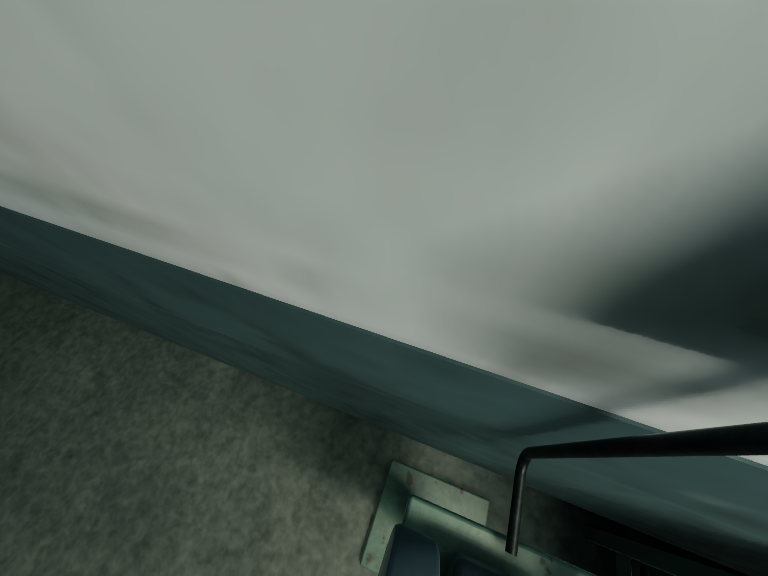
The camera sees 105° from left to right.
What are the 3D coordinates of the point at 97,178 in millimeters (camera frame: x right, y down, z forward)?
(-239, -91, 247)

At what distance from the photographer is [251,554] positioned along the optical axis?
3.583ft

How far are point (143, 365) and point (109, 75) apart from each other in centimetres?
175.4

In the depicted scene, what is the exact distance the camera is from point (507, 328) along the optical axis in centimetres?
21.4

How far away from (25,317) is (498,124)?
98.95 inches

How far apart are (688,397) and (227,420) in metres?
1.53

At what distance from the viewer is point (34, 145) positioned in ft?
0.78

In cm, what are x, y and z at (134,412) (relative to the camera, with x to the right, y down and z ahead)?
(-113.8, 56.8, 135.4)

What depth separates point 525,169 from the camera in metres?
0.11

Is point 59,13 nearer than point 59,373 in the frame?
Yes

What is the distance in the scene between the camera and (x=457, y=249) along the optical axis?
0.16m

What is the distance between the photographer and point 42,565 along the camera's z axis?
3.586 feet

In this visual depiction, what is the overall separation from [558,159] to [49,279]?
1.57 metres

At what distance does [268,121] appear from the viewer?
0.14m

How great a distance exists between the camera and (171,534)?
3.701ft

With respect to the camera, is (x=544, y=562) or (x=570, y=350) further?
(x=544, y=562)

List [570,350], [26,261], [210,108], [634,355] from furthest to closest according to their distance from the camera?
[26,261] > [570,350] > [634,355] > [210,108]

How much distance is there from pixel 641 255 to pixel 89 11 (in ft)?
0.82

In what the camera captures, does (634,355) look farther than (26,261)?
No

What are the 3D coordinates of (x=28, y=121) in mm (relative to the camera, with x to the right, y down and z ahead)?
(-252, -118, 210)

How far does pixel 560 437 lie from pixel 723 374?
0.893 feet

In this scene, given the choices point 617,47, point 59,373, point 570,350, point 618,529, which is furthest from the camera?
point 59,373

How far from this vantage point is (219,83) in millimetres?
128
